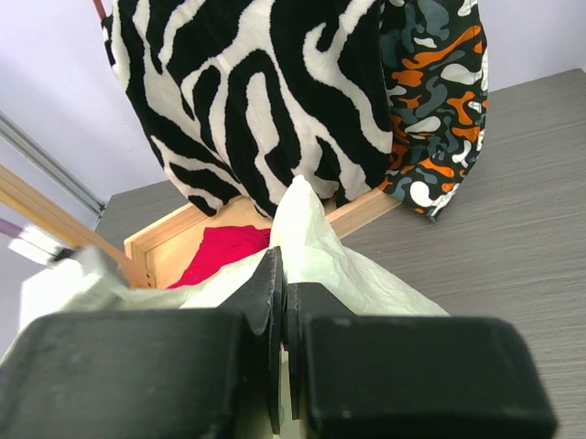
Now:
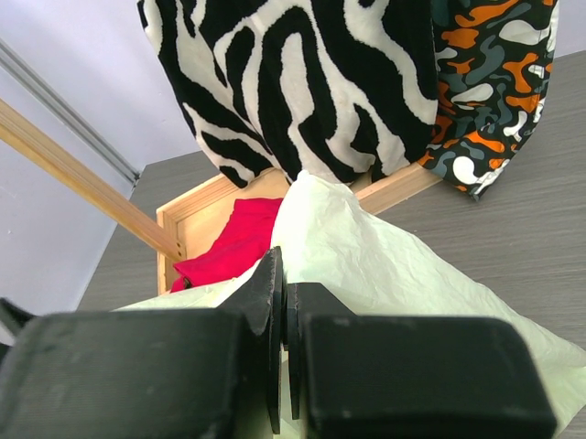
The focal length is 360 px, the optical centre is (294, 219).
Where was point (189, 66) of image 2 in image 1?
[156, 101]
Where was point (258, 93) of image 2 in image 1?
[225, 126]
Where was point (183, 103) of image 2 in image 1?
[151, 136]
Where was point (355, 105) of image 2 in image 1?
[317, 137]
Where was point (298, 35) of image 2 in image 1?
[261, 74]
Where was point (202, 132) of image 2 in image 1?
[170, 163]
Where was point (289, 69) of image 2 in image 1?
[254, 104]
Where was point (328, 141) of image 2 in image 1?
[293, 170]
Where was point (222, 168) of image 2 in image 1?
[190, 197]
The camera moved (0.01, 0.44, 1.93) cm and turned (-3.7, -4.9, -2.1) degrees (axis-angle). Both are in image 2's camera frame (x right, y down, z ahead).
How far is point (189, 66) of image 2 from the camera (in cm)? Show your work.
Match in image 1: (156, 101)
Lens distortion: small
Without the rotation = (156, 101) rotated by (3.7, 4.9, 2.1) degrees = (192, 74)
Disparity in y = 74 - 66 = 8 px, too small to triangulate
Depth by eye ≈ 52.5 cm
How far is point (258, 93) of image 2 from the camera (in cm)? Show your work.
Match in image 1: (225, 126)
Lens distortion: small
Without the rotation = (225, 126) rotated by (3.7, 4.9, 2.1) degrees = (259, 100)
Disparity in y = 100 - 93 = 7 px, too small to triangulate
Depth by eye ≈ 50.4 cm
